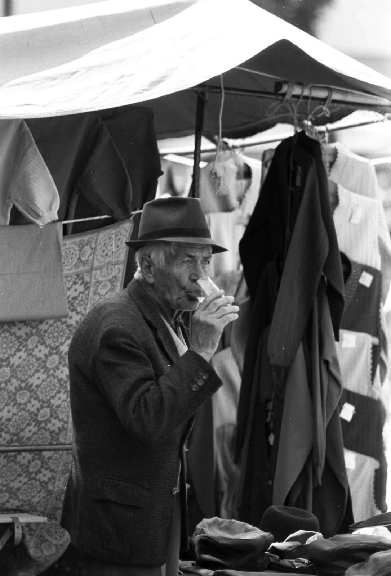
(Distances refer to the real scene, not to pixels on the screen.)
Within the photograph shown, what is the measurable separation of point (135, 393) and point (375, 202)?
4.09 m

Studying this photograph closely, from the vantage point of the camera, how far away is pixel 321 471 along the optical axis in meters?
7.00

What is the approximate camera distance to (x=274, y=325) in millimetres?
7176

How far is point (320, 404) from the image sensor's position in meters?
7.10

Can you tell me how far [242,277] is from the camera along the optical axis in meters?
8.57

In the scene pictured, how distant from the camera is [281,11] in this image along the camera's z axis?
17.4 metres

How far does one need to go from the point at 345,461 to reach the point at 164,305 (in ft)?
9.73

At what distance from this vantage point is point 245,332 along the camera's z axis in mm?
8328

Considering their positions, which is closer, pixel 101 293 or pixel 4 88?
pixel 4 88

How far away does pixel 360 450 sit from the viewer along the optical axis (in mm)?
8070

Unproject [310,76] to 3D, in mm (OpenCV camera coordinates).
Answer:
(534, -988, 7520)

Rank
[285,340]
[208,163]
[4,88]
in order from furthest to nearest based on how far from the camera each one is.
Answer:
[208,163], [285,340], [4,88]

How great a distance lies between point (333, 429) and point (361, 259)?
121cm

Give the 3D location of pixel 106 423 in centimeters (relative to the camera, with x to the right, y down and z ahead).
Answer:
(-27, 41, 491)

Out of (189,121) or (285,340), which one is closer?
(285,340)

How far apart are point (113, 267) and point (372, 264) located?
4.45 feet

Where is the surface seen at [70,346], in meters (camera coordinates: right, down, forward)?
(-0.40, 0.18, 5.11)

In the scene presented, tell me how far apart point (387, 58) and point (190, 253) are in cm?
1204

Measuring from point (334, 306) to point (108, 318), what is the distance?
8.53 feet

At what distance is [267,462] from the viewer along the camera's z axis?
751 cm

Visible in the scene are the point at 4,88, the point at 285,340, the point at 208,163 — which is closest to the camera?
the point at 4,88

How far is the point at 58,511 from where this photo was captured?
7602 millimetres

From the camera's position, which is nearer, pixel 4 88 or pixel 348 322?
pixel 4 88
